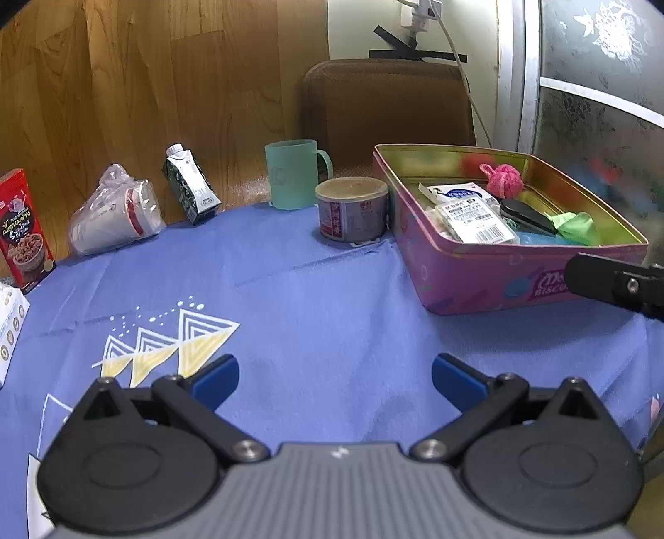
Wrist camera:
**Question:** Any idea how far the spot at (x=256, y=188) is from the spot at (x=353, y=369)? Answer in cm. Roughly is fine. Say it as you would aloud.
**Answer:** forty centimetres

**Question:** i need the depth for the spot at (x=226, y=412)
Answer in cm. Roughly is fine. Say it as you would aloud.
**Answer:** eighteen centimetres

**Question:** The spot at (x=353, y=369) is it farther from camera than the spot at (x=152, y=153)?
**Answer:** no

**Question:** How far from the camera would you say the spot at (x=438, y=125) is? Answer in cm. Roughly is fine. Say it as you would aloud.
**Answer:** fifty-four centimetres

**Question:** The spot at (x=553, y=464) vs the spot at (x=256, y=188): is the first one farther from the camera?
**Answer:** no

**Question:** How far off is the spot at (x=122, y=171) from whoever took this picture? Answer in cm. Roughly is fine. Say it as you would aloud.
**Answer:** thirty-nine centimetres

